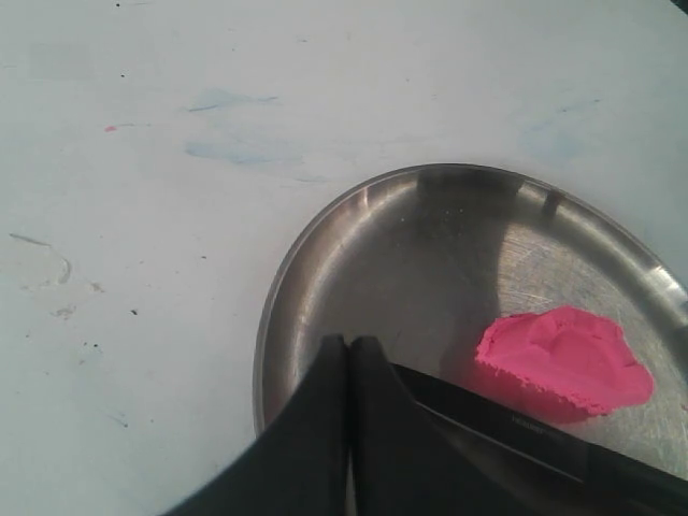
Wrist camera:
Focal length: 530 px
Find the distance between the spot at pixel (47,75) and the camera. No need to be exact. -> roughly 29 cm
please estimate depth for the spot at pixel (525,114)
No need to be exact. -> roughly 39 cm
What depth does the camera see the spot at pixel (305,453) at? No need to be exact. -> roughly 7 cm
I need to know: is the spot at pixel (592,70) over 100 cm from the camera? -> no
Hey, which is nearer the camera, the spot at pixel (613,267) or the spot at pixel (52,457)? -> the spot at pixel (52,457)
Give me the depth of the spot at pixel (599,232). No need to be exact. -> roughly 31 cm
